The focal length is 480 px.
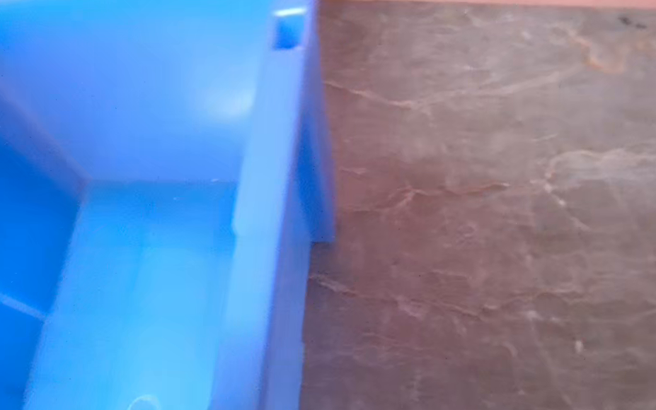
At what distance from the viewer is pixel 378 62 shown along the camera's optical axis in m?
0.26

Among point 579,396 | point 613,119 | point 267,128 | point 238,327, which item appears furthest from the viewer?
point 613,119

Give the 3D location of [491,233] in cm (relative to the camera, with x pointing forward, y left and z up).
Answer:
(21.7, -6.4, -1.2)

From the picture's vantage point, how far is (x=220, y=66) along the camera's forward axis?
0.17 m

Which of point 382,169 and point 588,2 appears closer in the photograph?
point 382,169

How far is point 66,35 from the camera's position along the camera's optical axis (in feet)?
0.53

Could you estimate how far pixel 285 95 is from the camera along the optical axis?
11.9cm

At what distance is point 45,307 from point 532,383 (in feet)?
0.70

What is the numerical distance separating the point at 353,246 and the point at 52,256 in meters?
0.15

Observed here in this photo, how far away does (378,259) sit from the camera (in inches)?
8.51

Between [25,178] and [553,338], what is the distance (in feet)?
0.76

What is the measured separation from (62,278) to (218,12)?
6.08 inches

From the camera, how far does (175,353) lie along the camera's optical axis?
7.89 inches

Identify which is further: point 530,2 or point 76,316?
point 530,2

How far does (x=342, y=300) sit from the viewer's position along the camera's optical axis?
0.686ft

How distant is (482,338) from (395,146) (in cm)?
9.0

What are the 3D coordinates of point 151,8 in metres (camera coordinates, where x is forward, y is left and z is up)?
(0.151, 0.058, 0.059)

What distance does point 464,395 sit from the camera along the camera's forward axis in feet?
0.62

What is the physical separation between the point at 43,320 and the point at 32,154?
77 millimetres

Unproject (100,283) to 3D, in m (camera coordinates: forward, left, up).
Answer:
(0.220, 0.114, -0.036)

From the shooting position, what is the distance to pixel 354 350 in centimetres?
20.0

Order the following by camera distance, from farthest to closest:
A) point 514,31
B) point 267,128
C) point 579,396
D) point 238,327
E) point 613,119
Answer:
point 514,31 → point 613,119 → point 579,396 → point 267,128 → point 238,327

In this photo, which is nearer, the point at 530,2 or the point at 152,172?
the point at 152,172
